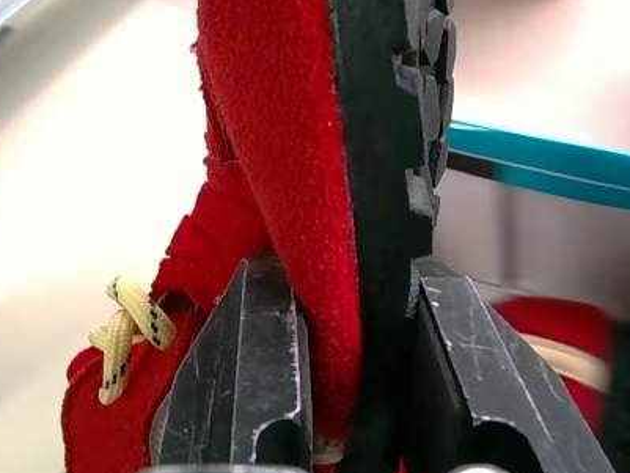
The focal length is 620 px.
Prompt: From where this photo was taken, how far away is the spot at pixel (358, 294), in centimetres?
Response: 7.6 centimeters.

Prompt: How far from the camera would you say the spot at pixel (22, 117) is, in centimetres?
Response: 47.3 centimeters.

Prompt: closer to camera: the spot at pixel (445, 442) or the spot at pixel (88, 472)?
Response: The spot at pixel (445, 442).

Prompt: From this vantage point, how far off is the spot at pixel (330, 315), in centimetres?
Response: 7.5 centimeters.

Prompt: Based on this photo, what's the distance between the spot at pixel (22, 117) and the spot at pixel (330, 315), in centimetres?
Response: 47.0 centimeters.

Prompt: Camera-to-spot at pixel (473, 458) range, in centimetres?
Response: 6.4 centimeters.

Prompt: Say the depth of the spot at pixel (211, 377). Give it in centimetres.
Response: 6.6 centimeters.

